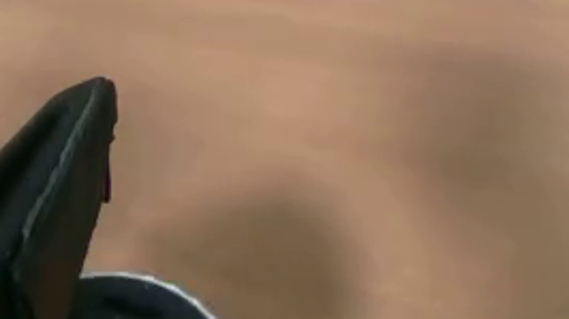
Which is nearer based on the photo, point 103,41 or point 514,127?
point 514,127

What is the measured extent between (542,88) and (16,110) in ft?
1.693

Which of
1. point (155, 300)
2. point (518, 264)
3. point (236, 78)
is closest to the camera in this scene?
point (155, 300)

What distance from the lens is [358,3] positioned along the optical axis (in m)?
0.696

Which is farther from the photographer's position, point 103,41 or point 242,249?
point 103,41

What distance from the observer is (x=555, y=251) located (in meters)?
0.499

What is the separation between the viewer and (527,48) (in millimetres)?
602

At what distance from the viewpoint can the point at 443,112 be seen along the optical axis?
1.970ft

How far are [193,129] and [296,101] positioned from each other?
100 mm

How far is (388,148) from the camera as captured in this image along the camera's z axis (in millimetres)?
592

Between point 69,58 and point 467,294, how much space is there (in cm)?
49.9

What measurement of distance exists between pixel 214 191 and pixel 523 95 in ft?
0.914

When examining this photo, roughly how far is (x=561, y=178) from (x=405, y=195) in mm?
122

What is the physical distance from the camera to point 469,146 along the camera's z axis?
572 millimetres

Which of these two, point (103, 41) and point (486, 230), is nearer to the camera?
point (486, 230)

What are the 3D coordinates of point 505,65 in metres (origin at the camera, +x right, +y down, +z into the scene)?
(0.197, -0.083, 0.603)

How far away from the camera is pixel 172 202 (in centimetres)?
61.0

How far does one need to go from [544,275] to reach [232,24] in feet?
1.368

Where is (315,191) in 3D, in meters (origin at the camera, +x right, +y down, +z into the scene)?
(0.027, 0.026, 0.583)

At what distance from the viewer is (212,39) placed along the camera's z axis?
0.736 m

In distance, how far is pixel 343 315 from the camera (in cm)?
50.7

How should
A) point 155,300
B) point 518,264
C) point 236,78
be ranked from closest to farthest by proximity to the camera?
point 155,300
point 518,264
point 236,78

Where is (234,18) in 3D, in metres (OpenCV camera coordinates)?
(-0.052, -0.152, 0.749)
